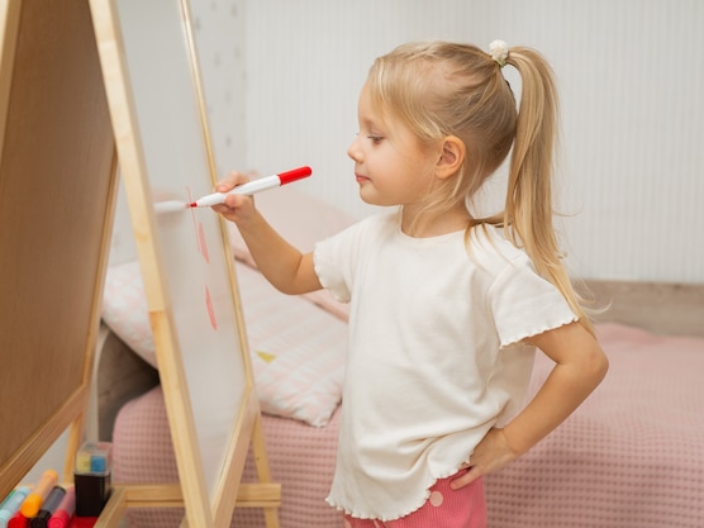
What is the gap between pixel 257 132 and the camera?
2727 mm

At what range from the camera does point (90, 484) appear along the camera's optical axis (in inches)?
45.2

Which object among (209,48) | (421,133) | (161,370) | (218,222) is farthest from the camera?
(209,48)

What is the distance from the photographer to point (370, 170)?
105 cm

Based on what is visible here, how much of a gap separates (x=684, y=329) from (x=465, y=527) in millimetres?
1633

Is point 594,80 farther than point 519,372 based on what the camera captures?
Yes

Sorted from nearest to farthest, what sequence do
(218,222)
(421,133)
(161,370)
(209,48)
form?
(161,370) < (421,133) < (218,222) < (209,48)

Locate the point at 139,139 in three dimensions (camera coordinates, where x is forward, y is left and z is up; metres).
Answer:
(0.72, 0.18, 0.11)

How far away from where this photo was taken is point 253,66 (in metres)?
2.70

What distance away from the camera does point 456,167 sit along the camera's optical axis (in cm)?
104

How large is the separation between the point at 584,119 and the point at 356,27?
0.75 meters

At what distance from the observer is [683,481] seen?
55.9 inches

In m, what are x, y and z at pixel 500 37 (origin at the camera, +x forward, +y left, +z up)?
(2.56, -0.45, 0.68)

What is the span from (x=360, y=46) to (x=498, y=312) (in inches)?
71.3

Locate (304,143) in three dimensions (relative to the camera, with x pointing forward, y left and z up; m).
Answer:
(2.71, 0.15, 0.38)

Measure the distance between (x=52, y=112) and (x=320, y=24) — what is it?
1.88 meters

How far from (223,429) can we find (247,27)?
1.90 metres

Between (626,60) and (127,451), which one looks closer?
(127,451)

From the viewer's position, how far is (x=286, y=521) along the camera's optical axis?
149 cm

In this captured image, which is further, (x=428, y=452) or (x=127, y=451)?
(x=127, y=451)

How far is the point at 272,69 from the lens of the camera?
270cm

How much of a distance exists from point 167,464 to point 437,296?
705mm

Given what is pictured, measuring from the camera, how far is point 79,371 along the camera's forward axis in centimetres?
126
